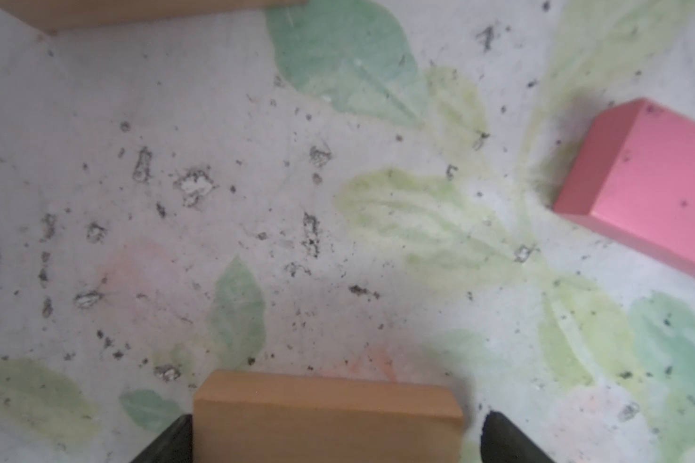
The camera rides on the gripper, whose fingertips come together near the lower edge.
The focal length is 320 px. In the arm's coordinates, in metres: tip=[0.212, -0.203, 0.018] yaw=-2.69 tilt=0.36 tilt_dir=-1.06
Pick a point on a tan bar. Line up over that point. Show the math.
Tan bar: pixel (327, 436)
Where the gripper would land: (340, 437)
Gap right in the picture ≈ -0.003 m
Gap up in the picture ≈ 0.003 m
Picture right, in the arm's axes = (cos(yaw), sin(yaw)) = (cos(-2.69), sin(-2.69)) = (-0.900, -0.436)
Picture up, in the arm's axes = (-sin(yaw), cos(yaw)) = (0.436, -0.900)
Move = gap right · picture right + gap up · picture up = -0.003 · (-0.900, -0.436) + 0.003 · (0.436, -0.900) = (0.004, -0.001) m
New position = tip + move = (0.212, -0.203) + (0.004, -0.001) = (0.216, -0.204) m
Length of the move = √(0.004² + (-0.001)²) = 0.004 m
Lined up already (within 0.02 m)? 0.004 < 0.02, so yes
